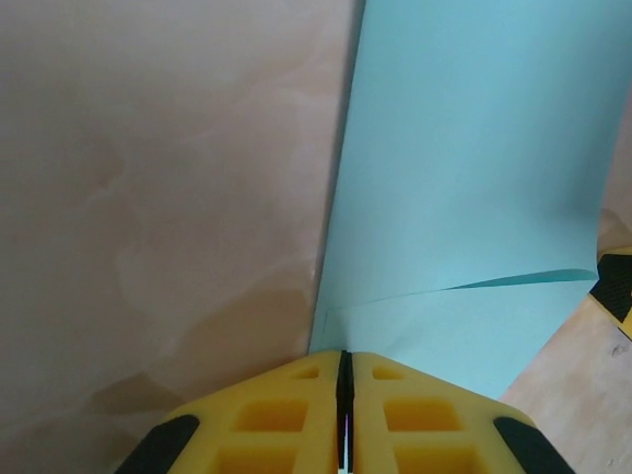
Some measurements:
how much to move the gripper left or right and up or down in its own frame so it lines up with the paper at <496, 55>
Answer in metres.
Move the gripper 0.03 metres right and 0.06 metres up.
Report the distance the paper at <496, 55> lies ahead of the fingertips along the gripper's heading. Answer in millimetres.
Close to 32 millimetres.
